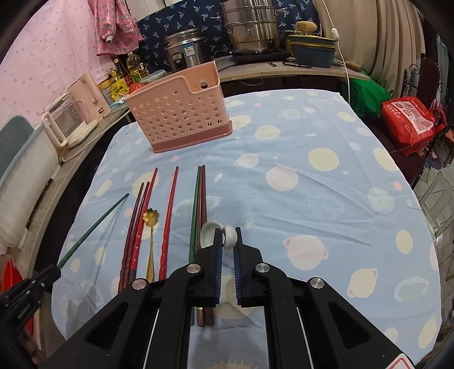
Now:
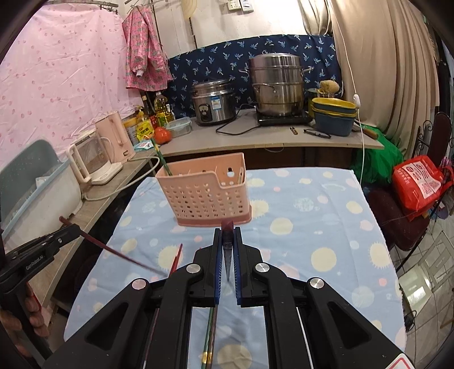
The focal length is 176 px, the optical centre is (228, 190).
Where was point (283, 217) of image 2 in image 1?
[267, 125]
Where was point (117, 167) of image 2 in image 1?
[92, 124]
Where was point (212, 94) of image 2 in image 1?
[184, 42]
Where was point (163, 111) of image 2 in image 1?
[137, 69]
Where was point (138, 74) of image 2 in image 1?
[107, 39]
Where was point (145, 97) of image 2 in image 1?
[116, 60]
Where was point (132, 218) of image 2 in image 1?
[108, 164]
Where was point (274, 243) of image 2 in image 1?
[261, 146]
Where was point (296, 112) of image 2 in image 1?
[273, 49]
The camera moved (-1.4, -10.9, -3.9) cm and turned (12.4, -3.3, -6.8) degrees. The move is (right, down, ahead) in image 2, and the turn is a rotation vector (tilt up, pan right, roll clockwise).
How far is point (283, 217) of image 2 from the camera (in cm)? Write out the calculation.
Match in image 1: (267, 125)
Lens distortion: too large to triangulate
Depth ≈ 39.2 cm
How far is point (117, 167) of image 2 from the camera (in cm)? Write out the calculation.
Match in image 1: (92, 124)
Lens distortion: too large to triangulate
Depth ≈ 63.2 cm
